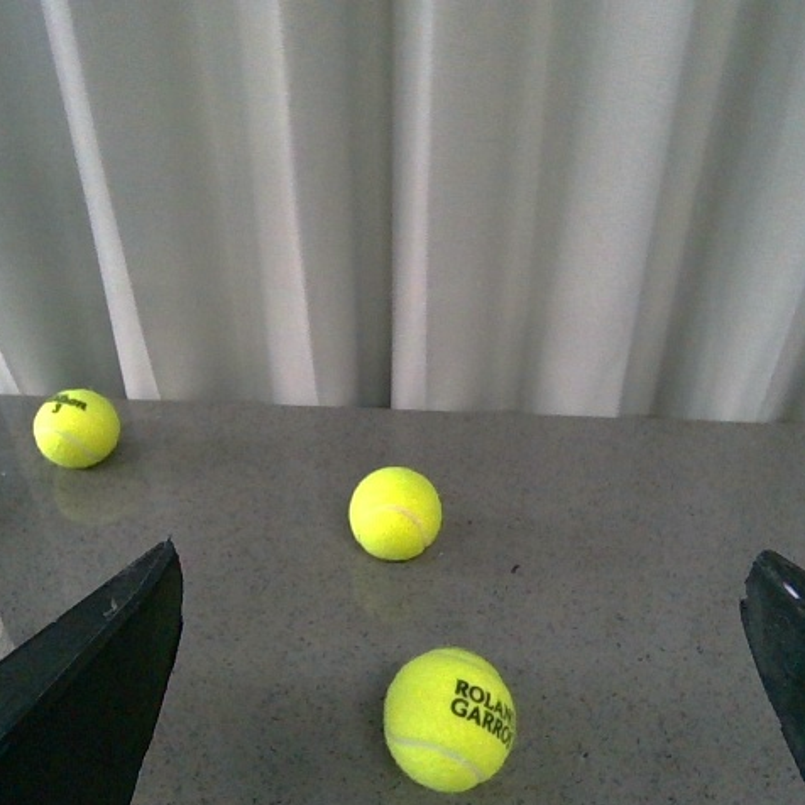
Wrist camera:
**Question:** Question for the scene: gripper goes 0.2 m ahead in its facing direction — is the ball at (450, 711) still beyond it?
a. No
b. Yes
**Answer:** a

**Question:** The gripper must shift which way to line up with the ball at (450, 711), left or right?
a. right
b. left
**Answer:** a

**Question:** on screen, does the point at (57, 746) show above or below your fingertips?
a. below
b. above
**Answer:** a

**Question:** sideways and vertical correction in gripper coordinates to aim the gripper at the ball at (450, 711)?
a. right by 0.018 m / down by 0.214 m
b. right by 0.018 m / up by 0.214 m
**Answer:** a

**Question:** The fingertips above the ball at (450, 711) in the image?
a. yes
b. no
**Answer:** a

